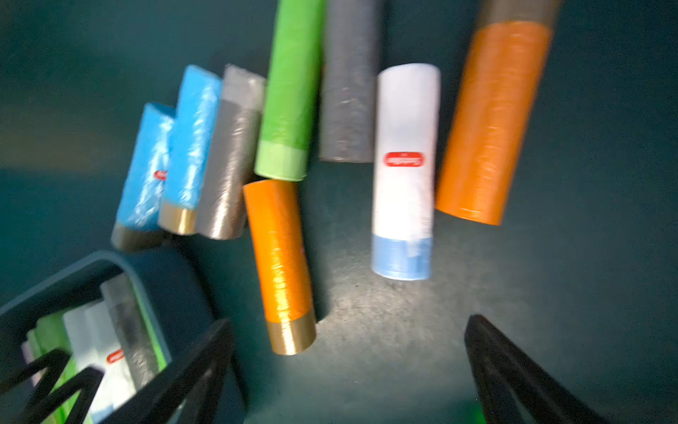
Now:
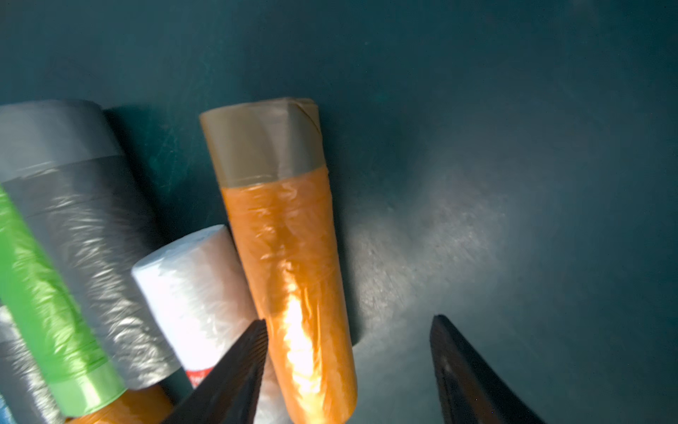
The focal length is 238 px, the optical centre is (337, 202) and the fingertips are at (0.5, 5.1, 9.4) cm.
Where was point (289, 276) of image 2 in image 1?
[515, 87]
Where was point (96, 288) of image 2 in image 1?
[354, 75]
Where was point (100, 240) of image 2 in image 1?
[369, 45]
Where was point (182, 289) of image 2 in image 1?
[420, 86]
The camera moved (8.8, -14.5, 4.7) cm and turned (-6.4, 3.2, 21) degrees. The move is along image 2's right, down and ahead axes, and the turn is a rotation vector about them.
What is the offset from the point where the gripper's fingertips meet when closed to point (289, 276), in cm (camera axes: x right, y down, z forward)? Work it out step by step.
Same point in image 1: (515, 87)
Lens distortion: small
Corrected for the turn = (515, 87) rotated by (6.4, -3.2, -21) degrees = (449, 0)
Shift in y = 0 - 276 = -276 px
Pixels from centre = 0 - 202 = -202 px
Depth = (focal length * move down - pixels from centre * move ahead) / shift = (238 * (-14.5) - (-202) * 4.7) / (-276) = (-3451 - (-949.4)) / (-276) = -2501.6 / (-276) = 9.1 cm
Right of the camera: about -1.9 cm
Down from the camera: about 2.6 cm
Offset = (right, down, depth) - fingertips = (-1.9, 2.6, 9.1) - (0.5, 5.1, 9.4) = (-2.4, -2.5, -0.3) cm
Between the fingers? no
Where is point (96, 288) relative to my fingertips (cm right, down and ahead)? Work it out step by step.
Same point in image 1: (354, 75)
Lens distortion: small
Corrected for the turn = (354, 75) rotated by (6.4, -3.2, -21) degrees = (287, 44)
Shift in y = 44 - 288 = -244 px
Pixels from centre = 44 - 202 = -158 px
Depth = (focal length * move down - pixels from centre * move ahead) / shift = (238 * (-14.5) - (-158) * 4.7) / (-244) = (-3451 - (-742.6)) / (-244) = -2708.4 / (-244) = 11.1 cm
Right of the camera: about -11.3 cm
Down from the camera: about 3.8 cm
Offset = (right, down, depth) - fingertips = (-11.3, 3.8, 11.1) - (0.5, 5.1, 9.4) = (-11.8, -1.3, 1.7) cm
Between the fingers? no
